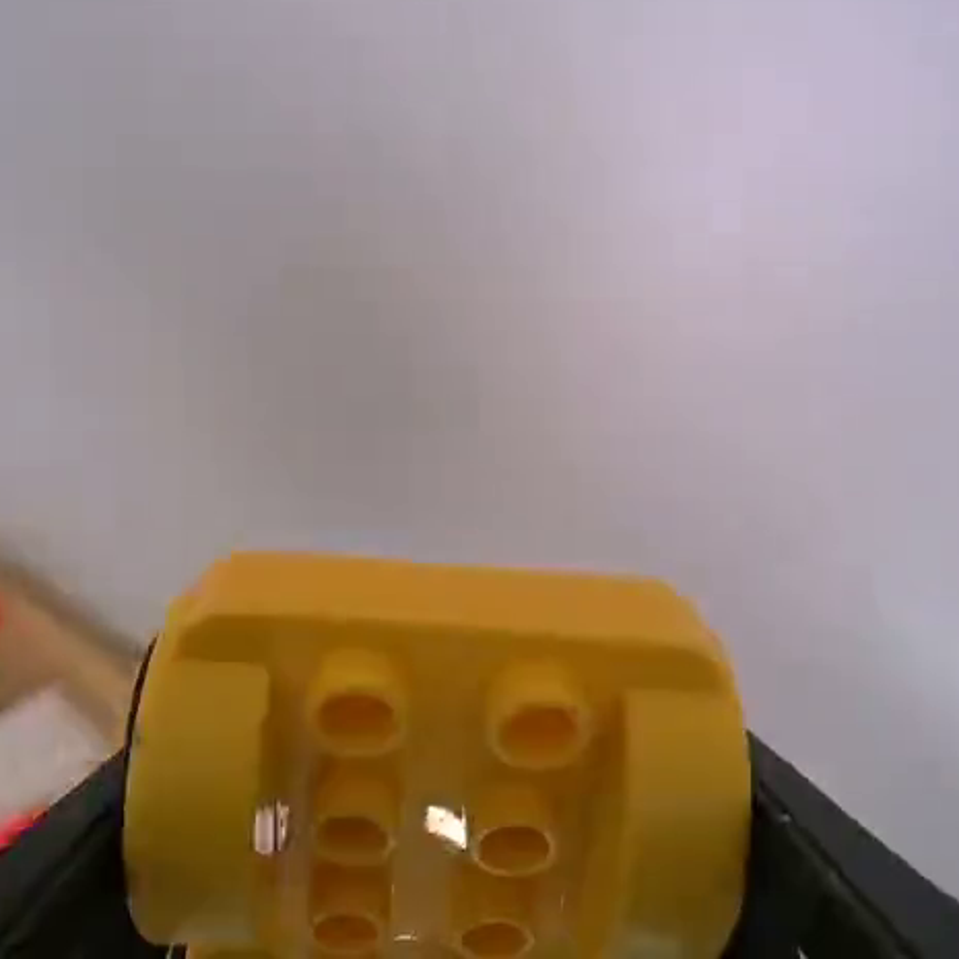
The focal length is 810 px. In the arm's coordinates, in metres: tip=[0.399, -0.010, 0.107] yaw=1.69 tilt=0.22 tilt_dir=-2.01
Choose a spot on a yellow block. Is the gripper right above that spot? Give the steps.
Yellow block: pixel (434, 797)
Going straight down, the gripper lands at: (434, 764)
Gap right in the picture ≈ 0.003 m
Gap up in the picture ≈ 0.011 m, ignoring height (the point only appears below the landing spot because of the viewpoint)
Picture right, in the arm's axes = (cos(yaw), sin(yaw)) = (cos(1.69), sin(1.69)) = (-0.119, 0.993)
Picture up, in the arm's axes = (-sin(yaw), cos(yaw)) = (-0.993, -0.119)
Move = gap right × picture right + gap up × picture up = 0.003 × (-0.119, 0.993) + 0.011 × (-0.993, -0.119) = (-0.011, 0.002) m
New position = tip + move = (0.399, -0.010) + (-0.011, 0.002) = (0.388, -0.008) m
Length of the move = √((-0.011)² + 0.002²) = 0.011 m
Lined up (within 0.02 m)? 0.011 < 0.02, so yes
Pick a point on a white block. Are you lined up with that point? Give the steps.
White block: pixel (23, 762)
Going straight down, the gripper lands at: (434, 764)
Gap right in the picture ≈ -0.163 m
Gap up in the picture ≈ -0.115 m
Picture right, in the arm's axes = (cos(yaw), sin(yaw)) = (cos(1.69), sin(1.69)) = (-0.119, 0.993)
Picture up, in the arm's axes = (-sin(yaw), cos(yaw)) = (-0.993, -0.119)
Move = gap right × picture right + gap up × picture up = -0.163 × (-0.119, 0.993) + (-0.115) × (-0.993, -0.119) = (0.134, -0.148) m
New position = tip + move = (0.399, -0.010) + (0.134, -0.148) = (0.533, -0.158) m
Length of the move = √(0.134² + (-0.148)²) = 0.200 m
Lined up (within 0.02 m)? 0.200 ≥ 0.02, so no
